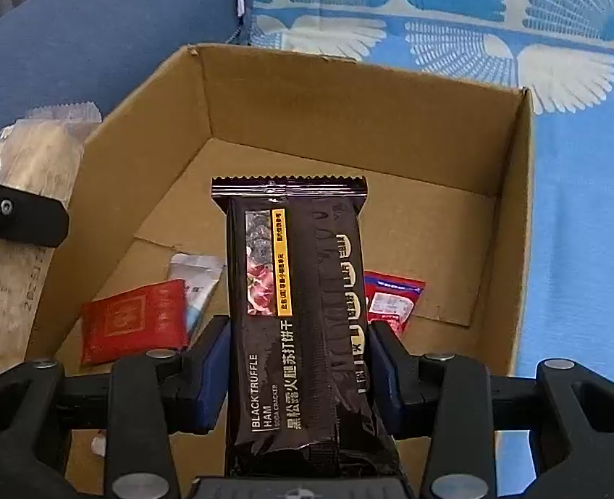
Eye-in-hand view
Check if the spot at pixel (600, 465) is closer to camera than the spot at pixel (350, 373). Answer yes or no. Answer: yes
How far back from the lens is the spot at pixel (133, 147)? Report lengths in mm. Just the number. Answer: 387
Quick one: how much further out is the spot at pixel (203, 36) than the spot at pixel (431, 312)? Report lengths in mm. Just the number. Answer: 211
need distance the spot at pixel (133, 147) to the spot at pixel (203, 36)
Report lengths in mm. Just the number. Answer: 239
